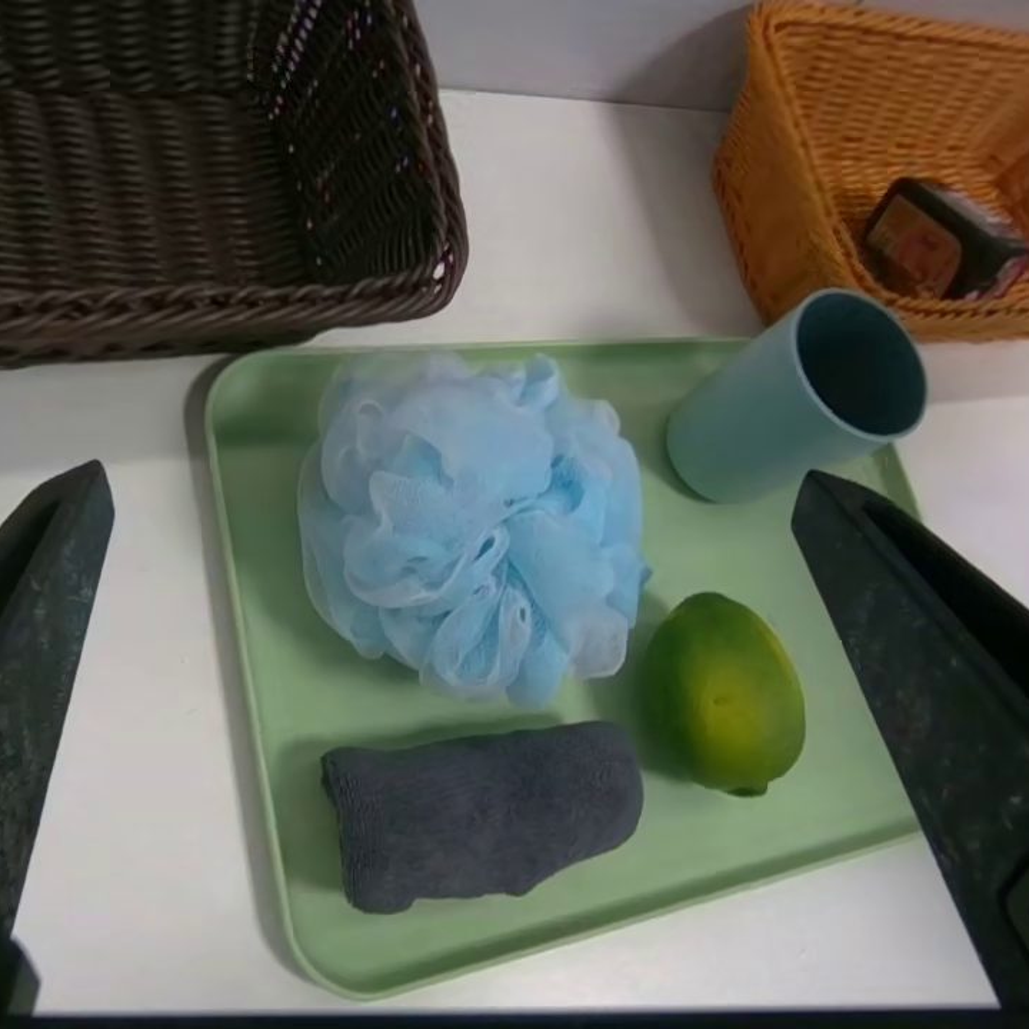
Determine the physical width of the dark grey towel. (Unit: inches) -> 2.2 inches.
checking depth order, the dark grey towel or the tray nearer the camera? -> The dark grey towel.
What's the teal cup's width? (Unit: inches) -> 2.5 inches.
how far is the tray near (718, 841) from the teal cup near (788, 416) in real life
(Unit: inches) -> 7.5 inches.
